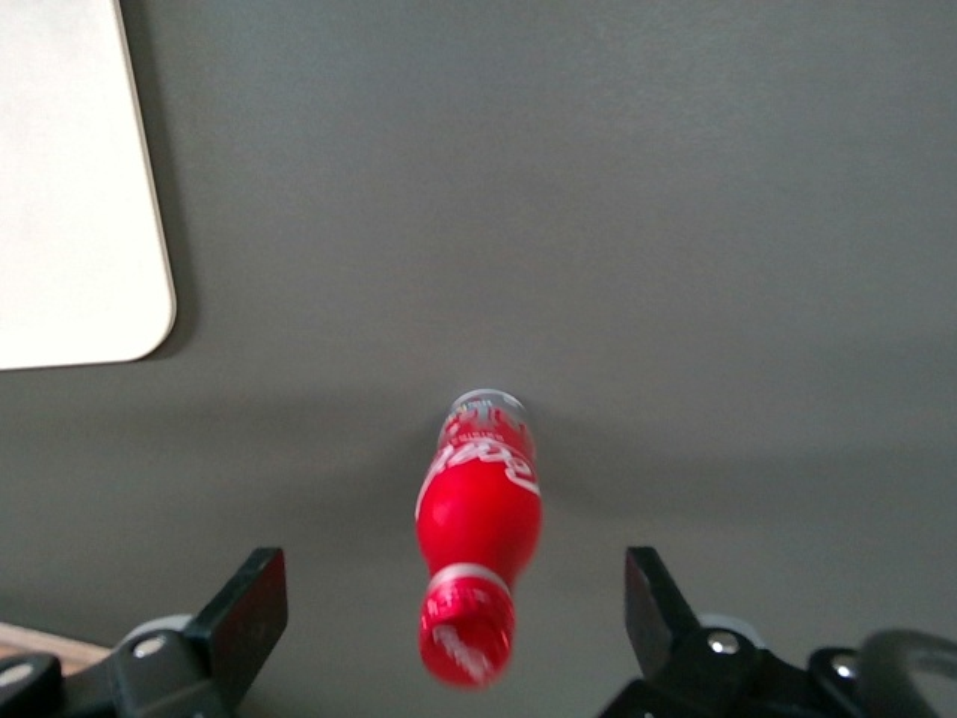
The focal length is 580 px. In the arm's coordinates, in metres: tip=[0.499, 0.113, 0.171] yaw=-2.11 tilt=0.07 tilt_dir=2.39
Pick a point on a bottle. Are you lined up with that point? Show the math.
Bottle: at (480, 501)
Where the gripper would land: (459, 490)
Error right in the image: about 0.007 m
Error up in the image: about -0.002 m
Image right, in the arm's axes = (cos(yaw), sin(yaw)) = (cos(-2.11), sin(-2.11)) = (-0.513, -0.858)
Image up, in the arm's axes = (-sin(yaw), cos(yaw)) = (0.858, -0.513)
Move = error right * image right + error up * image up = 0.007 * (-0.513, -0.858) + (-0.002) * (0.858, -0.513) = (-0.005, -0.005) m
New position = tip + move = (0.499, 0.113) + (-0.005, -0.005) = (0.494, 0.108) m
Length of the move = sqrt((-0.005)^2 + (-0.005)^2) = 0.007 m
Lined up (within 0.02 m)? 0.007 < 0.02, so yes
